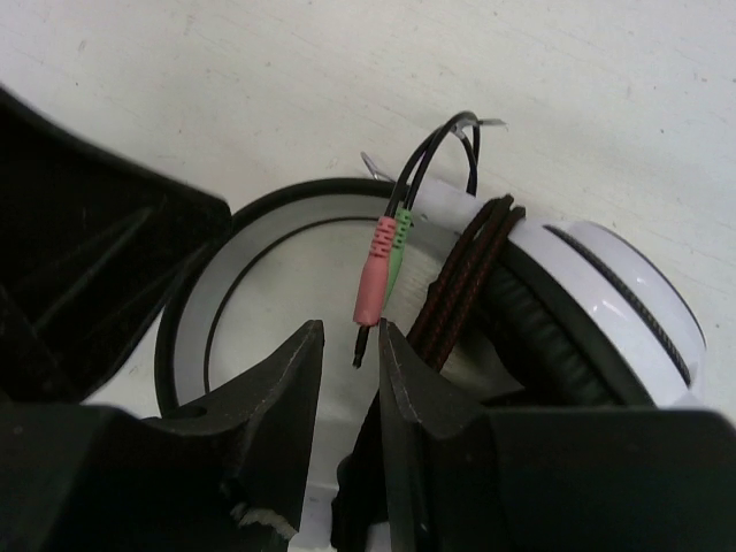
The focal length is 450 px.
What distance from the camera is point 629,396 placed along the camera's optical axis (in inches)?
4.91

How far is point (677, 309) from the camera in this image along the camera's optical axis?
0.137 m

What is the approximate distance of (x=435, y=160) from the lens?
23.6 cm

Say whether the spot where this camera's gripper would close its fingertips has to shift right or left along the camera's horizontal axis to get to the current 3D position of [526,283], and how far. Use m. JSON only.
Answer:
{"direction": "right", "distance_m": 0.055}

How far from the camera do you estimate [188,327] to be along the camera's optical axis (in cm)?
20.6

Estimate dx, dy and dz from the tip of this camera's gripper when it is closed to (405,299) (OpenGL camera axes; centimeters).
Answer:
(2.5, 0.8, -8.0)

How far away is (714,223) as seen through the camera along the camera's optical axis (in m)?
0.221

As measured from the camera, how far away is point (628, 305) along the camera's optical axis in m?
0.131

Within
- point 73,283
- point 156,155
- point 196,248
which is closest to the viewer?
point 73,283

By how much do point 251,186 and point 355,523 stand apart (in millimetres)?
173

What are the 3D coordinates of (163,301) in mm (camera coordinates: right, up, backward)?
(-59, -5, -129)

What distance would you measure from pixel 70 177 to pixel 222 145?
15.5cm

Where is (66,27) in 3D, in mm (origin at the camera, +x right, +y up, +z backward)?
(-178, 151, -263)

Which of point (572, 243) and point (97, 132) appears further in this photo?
point (97, 132)

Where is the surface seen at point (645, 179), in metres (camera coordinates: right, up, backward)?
(0.141, 0.052, -0.226)

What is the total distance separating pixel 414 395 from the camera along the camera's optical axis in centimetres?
8.5

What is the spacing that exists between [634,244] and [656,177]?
0.037m

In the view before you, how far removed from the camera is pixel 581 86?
234mm

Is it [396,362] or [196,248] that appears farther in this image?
[196,248]

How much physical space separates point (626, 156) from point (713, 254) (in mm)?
64

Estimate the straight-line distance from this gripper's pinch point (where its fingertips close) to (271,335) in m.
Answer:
0.094

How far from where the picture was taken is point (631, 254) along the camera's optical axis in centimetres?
14.4

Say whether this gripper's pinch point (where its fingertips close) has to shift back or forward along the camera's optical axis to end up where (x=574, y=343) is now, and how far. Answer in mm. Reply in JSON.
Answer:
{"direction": "back", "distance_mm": 20}

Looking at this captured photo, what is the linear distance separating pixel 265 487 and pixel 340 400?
157mm

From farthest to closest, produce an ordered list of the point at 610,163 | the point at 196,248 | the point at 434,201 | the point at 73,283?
the point at 610,163
the point at 434,201
the point at 196,248
the point at 73,283

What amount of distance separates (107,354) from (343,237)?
142mm

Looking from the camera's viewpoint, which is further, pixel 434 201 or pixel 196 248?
pixel 434 201
